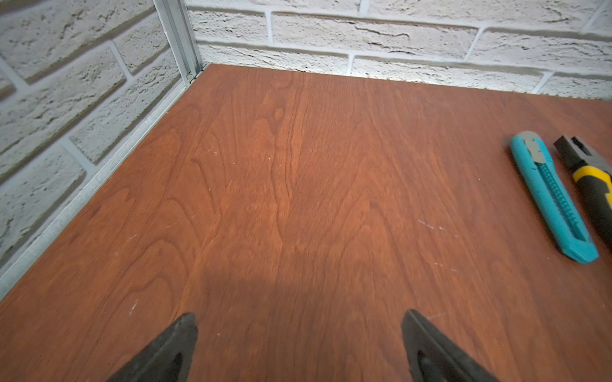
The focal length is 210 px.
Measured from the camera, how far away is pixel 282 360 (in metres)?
0.136

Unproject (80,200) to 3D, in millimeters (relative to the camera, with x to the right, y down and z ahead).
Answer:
(-252, 3, 244)

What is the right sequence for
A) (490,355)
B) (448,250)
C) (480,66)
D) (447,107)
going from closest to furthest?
(490,355), (448,250), (447,107), (480,66)

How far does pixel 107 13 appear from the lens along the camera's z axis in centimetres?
25.8

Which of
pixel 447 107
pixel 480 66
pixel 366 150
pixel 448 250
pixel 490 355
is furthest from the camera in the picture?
pixel 480 66

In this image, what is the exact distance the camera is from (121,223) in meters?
0.193

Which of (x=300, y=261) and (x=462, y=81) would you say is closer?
(x=300, y=261)

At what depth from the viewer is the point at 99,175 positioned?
0.870 ft

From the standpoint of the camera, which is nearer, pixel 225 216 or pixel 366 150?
pixel 225 216

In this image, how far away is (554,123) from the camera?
292 millimetres

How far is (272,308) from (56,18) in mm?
331

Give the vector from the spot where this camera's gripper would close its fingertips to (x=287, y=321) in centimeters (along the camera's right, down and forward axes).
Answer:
(-1.0, 3.0, 5.3)

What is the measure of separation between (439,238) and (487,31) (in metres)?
0.332

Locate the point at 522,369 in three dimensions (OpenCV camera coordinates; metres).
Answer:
(0.140, 0.102, 0.135)

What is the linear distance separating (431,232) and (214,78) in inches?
14.59

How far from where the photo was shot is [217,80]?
1.149 ft

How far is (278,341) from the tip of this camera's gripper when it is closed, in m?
0.062

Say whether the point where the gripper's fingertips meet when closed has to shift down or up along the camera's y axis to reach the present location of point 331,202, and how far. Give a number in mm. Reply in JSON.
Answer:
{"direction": "up", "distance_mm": 45}

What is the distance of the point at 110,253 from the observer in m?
0.176

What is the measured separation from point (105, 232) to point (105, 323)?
76 millimetres

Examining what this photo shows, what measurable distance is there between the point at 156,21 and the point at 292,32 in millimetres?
209

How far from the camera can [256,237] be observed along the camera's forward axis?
7.30 inches

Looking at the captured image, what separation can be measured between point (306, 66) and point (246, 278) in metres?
0.363

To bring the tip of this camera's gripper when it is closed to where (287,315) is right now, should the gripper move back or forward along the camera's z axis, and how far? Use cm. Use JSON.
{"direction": "forward", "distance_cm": 5.5}

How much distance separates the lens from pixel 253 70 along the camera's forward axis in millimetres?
371

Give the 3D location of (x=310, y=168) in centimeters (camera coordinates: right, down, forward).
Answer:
(1.0, -2.9, 23.4)

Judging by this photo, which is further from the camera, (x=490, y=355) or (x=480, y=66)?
(x=480, y=66)
